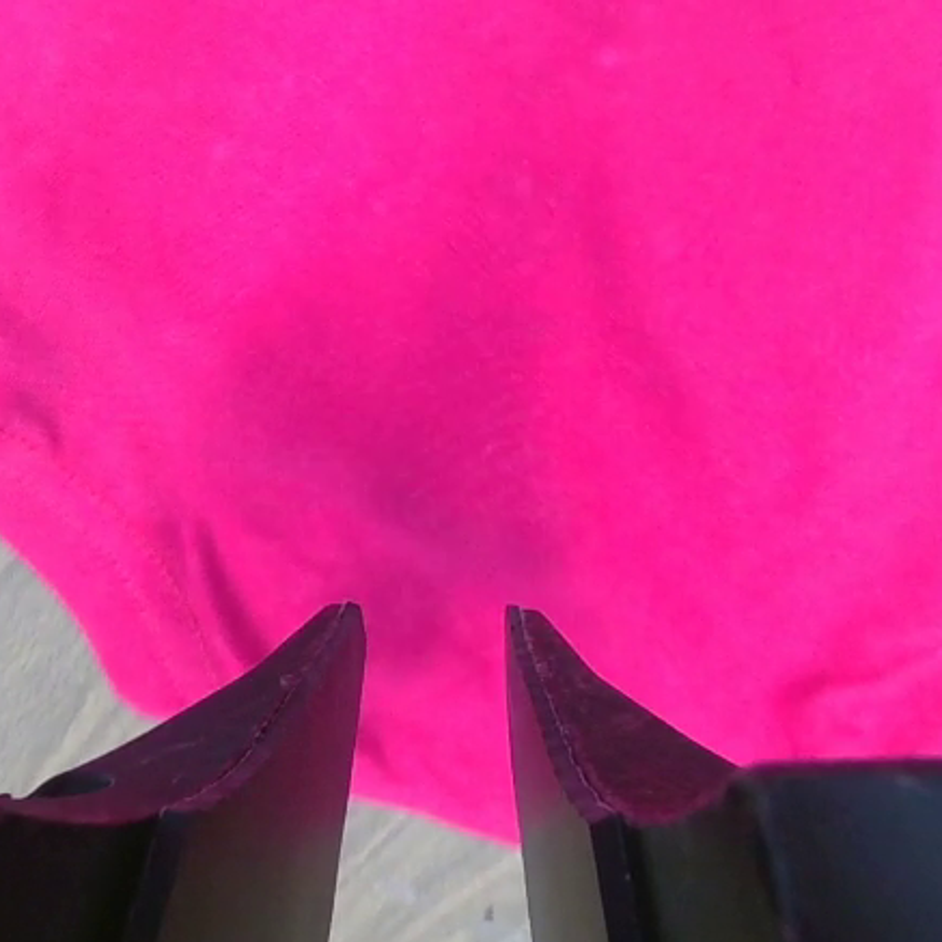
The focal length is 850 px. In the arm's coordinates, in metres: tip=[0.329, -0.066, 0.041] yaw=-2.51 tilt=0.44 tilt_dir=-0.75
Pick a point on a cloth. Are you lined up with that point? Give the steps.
Cloth: pixel (705, 333)
Going straight down, the gripper lands at: (449, 545)
Error right in the picture ~ 0.047 m
Error up in the picture ~ 0.045 m
Picture right, in the arm's axes = (cos(yaw), sin(yaw)) = (cos(-2.51), sin(-2.51)) = (-0.807, -0.590)
Picture up, in the arm's axes = (-sin(yaw), cos(yaw)) = (0.590, -0.807)
Move = error right * picture right + error up * picture up = 0.047 * (-0.807, -0.590) + 0.045 * (0.590, -0.807) = (-0.011, -0.064) m
New position = tip + move = (0.329, -0.066) + (-0.011, -0.064) = (0.318, -0.130) m
Distance to move = sqrt((-0.011)**2 + (-0.064)**2) = 0.065 m
Lined up (within 0.02 m)? 0.065 >= 0.02, so no
